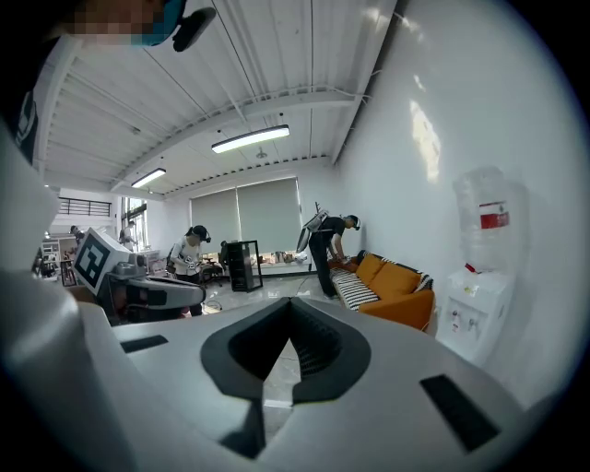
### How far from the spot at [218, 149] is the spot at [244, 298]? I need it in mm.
Around 2580 mm.

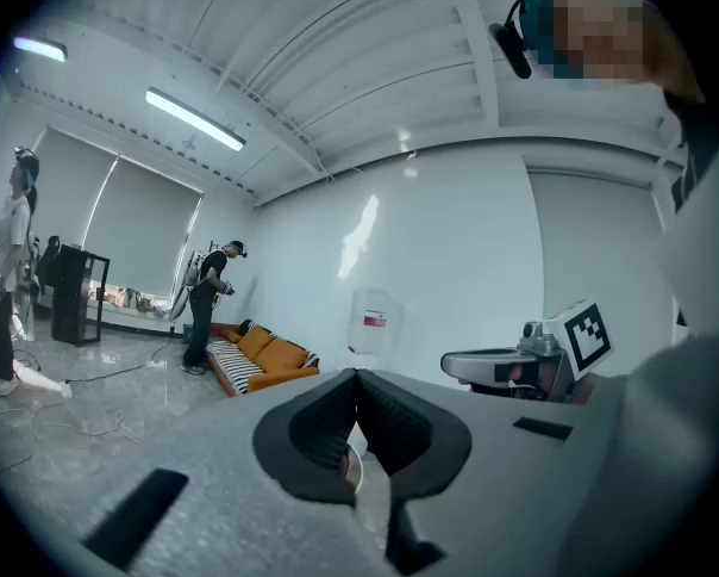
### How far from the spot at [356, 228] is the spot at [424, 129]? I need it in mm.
Around 1194 mm.

